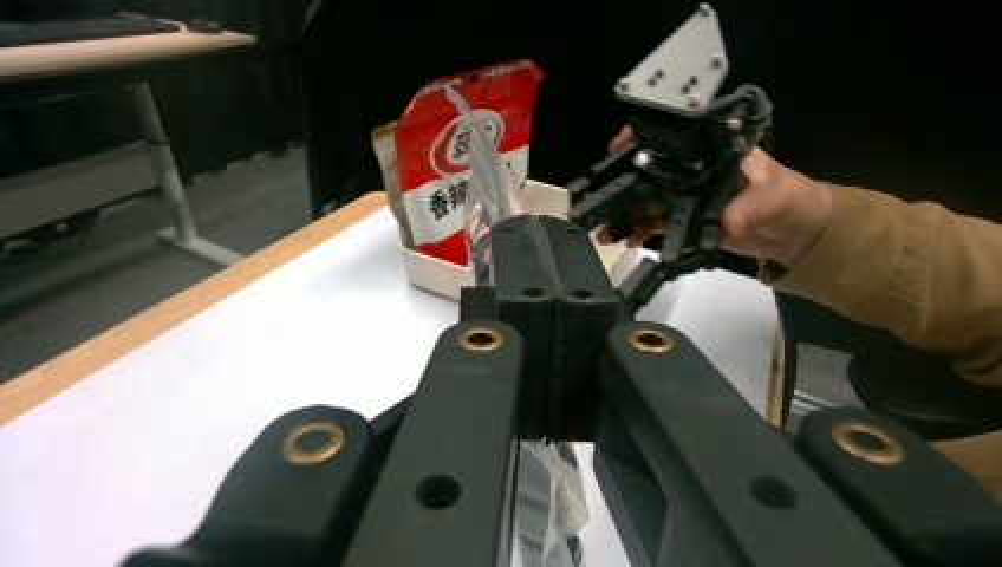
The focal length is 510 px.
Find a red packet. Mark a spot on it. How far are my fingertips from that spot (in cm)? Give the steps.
Where the fingertips would meet: pixel (523, 261), depth ≈ 10.8 cm
Red packet: pixel (499, 88), depth ≈ 47.0 cm
Ahead = object depth − fingertip depth = 47.0 − 10.8 = 36.2 cm
Right of the fingertips ≈ -0.6 cm
Down from the fingertips ≈ -17.5 cm
Distance = √(ahead² + right² + down²) = √(36.2² + (-0.6)² + (-17.5)²) = 40.2 cm
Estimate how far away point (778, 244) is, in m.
0.36
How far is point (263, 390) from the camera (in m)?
0.42
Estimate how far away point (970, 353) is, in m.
0.38
